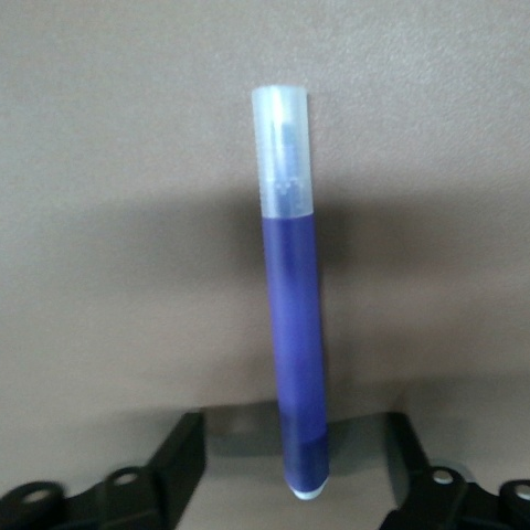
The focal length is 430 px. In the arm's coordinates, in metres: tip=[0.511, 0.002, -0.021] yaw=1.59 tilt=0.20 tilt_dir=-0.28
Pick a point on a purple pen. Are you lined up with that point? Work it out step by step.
Purple pen: at (295, 364)
Spot straight below the gripper: (293, 431)
Gap right in the image ≈ 0.005 m
Gap up in the image ≈ 0.040 m
Image right, in the arm's axes = (cos(yaw), sin(yaw)) = (cos(1.59), sin(1.59)) = (-0.019, 1.000)
Image up, in the arm's axes = (-sin(yaw), cos(yaw)) = (-1.000, -0.019)
Move = gap right * image right + gap up * image up = 0.005 * (-0.019, 1.000) + 0.040 * (-1.000, -0.019) = (-0.040, 0.004) m
Goal = tip + move = (0.511, 0.002) + (-0.040, 0.004) = (0.471, 0.006) m
Distance to move = sqrt((-0.040)^2 + 0.004^2) = 0.040 m
Lined up (within 0.02 m)? 0.040 >= 0.02, so no
